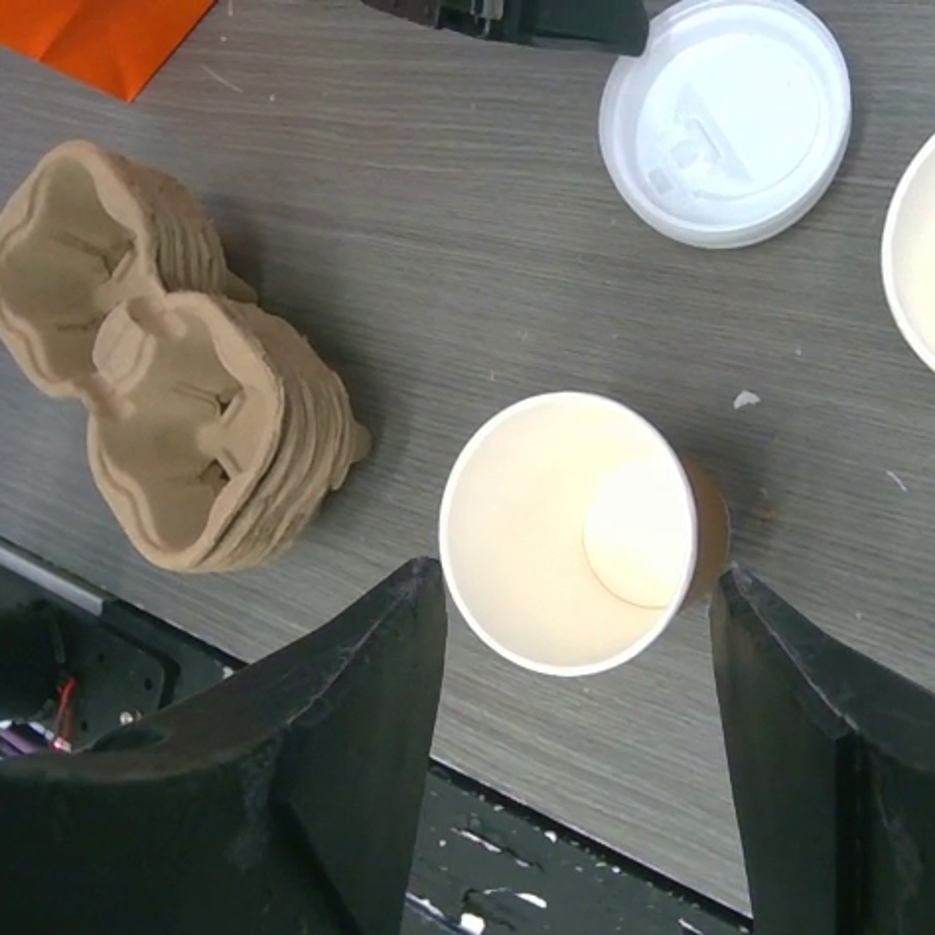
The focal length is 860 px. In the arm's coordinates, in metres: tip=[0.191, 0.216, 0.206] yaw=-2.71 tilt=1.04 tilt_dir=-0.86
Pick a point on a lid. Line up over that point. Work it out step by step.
Lid: at (728, 107)
Where the gripper would land: (802, 580)
Gap right in the picture ≈ -0.015 m
Gap up in the picture ≈ 0.178 m
Picture right, in the arm's axes = (cos(yaw), sin(yaw)) = (cos(-2.71), sin(-2.71)) = (-0.908, -0.418)
Picture up, in the arm's axes = (-sin(yaw), cos(yaw)) = (0.418, -0.908)
Move = gap right × picture right + gap up × picture up = -0.015 × (-0.908, -0.418) + 0.178 × (0.418, -0.908) = (0.088, -0.155) m
Goal = tip + move = (0.191, 0.216) + (0.088, -0.155) = (0.279, 0.061) m
Distance to move = √(0.088² + (-0.155)²) = 0.178 m
Lined up already (within 0.02 m)? 0.178 ≥ 0.02, so no
